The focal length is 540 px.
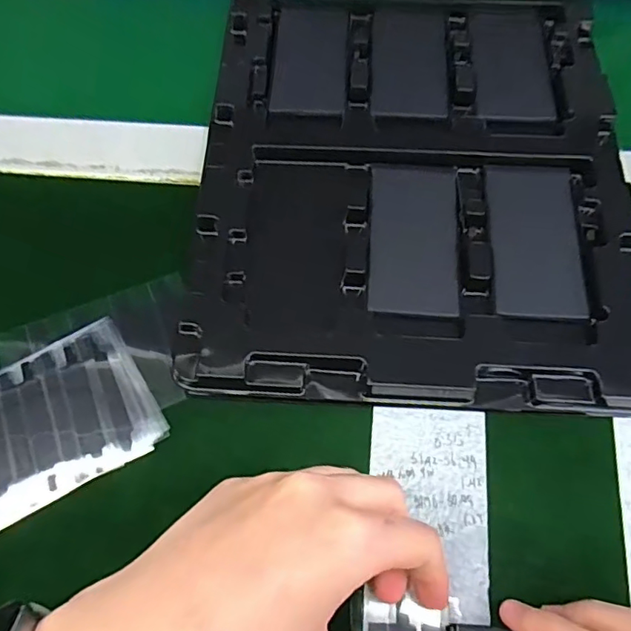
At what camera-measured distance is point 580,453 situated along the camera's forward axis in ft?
0.792

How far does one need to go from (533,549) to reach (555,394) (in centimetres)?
6.8

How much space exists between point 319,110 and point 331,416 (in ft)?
0.590

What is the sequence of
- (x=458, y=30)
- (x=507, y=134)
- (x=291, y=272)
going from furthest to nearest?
(x=458, y=30)
(x=507, y=134)
(x=291, y=272)

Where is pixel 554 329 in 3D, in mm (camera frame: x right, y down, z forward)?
(109, 7, 251)

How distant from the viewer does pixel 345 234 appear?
0.282 m

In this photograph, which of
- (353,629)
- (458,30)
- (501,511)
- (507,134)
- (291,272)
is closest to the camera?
(353,629)

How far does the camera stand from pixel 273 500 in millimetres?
181

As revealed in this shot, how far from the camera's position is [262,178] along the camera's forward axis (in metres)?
0.293

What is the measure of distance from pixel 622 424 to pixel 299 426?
147mm

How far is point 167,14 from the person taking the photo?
0.498 m

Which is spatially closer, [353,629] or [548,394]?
[353,629]

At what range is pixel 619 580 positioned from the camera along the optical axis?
0.721ft

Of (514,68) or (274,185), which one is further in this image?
(514,68)

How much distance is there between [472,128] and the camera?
0.309 metres

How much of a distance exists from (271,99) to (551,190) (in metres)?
0.163

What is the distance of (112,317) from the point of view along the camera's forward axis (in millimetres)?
275

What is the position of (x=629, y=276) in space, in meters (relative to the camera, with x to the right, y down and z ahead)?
(0.152, -0.019, 0.269)

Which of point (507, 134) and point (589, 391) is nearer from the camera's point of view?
point (589, 391)

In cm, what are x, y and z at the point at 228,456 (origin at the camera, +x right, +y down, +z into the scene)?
(-4.1, 6.5, 24.6)

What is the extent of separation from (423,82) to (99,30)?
0.323 meters

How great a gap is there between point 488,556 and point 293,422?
102mm

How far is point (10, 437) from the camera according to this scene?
0.243 metres
